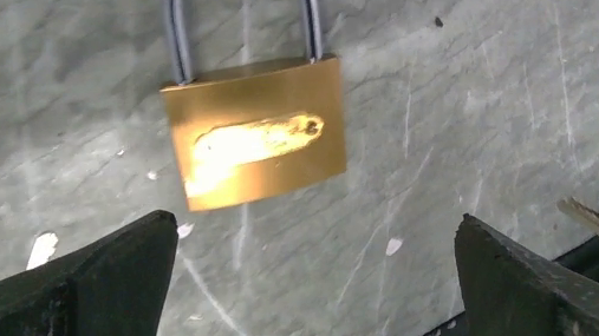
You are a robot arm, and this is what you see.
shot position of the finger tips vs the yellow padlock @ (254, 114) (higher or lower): Lower
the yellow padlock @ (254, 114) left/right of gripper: Left
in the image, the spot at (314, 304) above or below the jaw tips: Below
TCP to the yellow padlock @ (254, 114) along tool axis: 5.1 centimetres
